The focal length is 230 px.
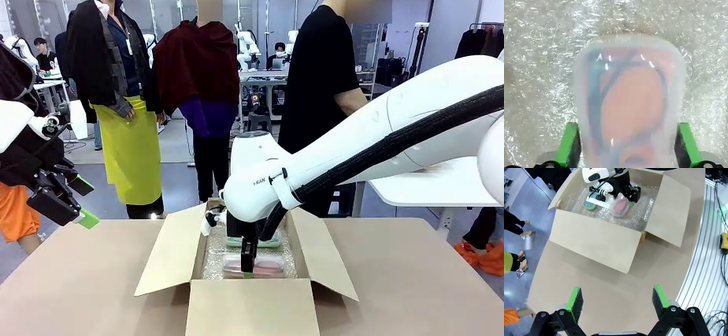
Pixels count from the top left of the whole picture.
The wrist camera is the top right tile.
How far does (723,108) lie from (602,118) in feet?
0.304

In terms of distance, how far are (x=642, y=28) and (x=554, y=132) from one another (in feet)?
0.336

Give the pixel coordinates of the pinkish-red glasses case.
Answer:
(629,114)

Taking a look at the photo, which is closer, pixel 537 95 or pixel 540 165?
pixel 540 165

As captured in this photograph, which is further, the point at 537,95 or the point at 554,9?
the point at 537,95

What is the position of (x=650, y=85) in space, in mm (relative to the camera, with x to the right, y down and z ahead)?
(19, 1, 126)

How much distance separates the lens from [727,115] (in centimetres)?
15.9

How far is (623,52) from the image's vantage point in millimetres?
122

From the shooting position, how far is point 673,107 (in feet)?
0.425

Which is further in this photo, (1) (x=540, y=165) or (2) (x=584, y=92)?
(2) (x=584, y=92)

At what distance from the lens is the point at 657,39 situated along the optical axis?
0.131m

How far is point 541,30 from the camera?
0.137 metres

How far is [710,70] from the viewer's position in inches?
5.70

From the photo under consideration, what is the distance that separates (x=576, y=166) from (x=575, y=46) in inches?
2.86

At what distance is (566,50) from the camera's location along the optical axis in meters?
0.142

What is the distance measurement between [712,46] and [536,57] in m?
0.117

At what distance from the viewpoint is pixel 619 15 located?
132 millimetres

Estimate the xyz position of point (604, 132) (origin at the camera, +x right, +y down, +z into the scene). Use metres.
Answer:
(-0.007, 0.029, 0.135)
